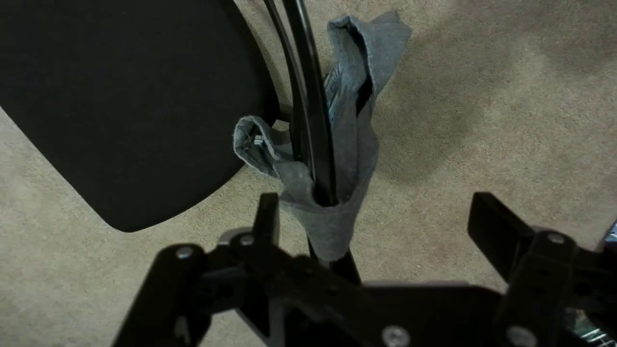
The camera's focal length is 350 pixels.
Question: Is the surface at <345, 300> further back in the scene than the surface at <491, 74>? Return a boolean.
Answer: False

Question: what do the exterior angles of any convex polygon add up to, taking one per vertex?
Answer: They always add up to 360 degrees.

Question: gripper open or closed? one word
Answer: Open

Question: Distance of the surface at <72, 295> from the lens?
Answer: 144.3 cm from the camera.

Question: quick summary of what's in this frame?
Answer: A grey cloth is draped around glossy black curved bars above a beige carpet-like surface, with a flat dark panel at the upper left and black gripper parts along the bottom.

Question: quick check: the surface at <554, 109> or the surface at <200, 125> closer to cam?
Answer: The surface at <200, 125> is in front.

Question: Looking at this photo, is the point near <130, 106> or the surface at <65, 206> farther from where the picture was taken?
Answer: The surface at <65, 206> is deeper.

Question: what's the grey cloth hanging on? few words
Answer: the glossy black curved bars

